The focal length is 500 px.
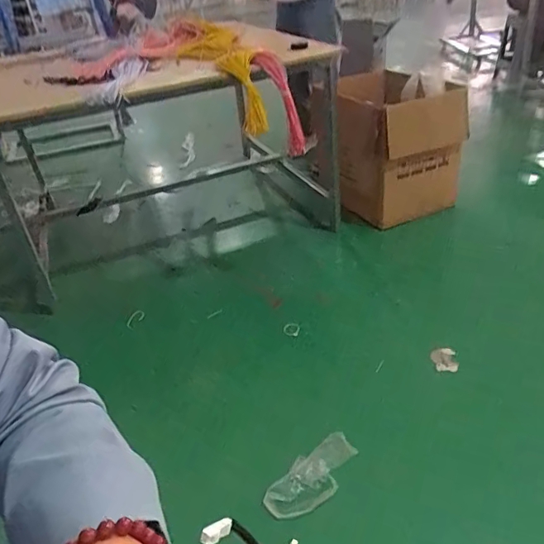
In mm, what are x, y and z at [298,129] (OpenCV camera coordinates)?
(82, -448, 1568)

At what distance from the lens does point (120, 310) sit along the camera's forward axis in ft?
7.08

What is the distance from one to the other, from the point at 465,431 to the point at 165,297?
1.25m

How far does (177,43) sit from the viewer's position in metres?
2.17

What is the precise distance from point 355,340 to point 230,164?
59.52 inches

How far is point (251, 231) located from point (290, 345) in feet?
1.78

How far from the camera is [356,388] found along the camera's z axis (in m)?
1.81

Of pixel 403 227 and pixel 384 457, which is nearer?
pixel 384 457

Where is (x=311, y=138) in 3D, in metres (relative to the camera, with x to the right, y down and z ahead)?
(0.182, -0.618, 2.311)

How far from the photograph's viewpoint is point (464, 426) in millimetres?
1655

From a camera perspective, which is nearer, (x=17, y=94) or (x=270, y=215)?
(x=17, y=94)

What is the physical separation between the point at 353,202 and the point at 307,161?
33.1 cm

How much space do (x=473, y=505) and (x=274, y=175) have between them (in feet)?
5.65

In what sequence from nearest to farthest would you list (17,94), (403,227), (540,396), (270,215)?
(540,396) < (17,94) < (403,227) < (270,215)

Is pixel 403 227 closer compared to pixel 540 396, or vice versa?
pixel 540 396

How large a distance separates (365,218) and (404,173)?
317 millimetres

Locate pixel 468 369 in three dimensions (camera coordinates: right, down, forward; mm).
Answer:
(627, 310, 1596)

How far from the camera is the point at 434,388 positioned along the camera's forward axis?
5.535ft

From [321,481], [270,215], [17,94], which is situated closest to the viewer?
[321,481]

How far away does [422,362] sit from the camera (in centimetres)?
168.5

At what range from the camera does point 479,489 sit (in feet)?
5.17

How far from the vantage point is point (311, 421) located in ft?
6.16

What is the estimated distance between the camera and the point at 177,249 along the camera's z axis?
2.19 meters
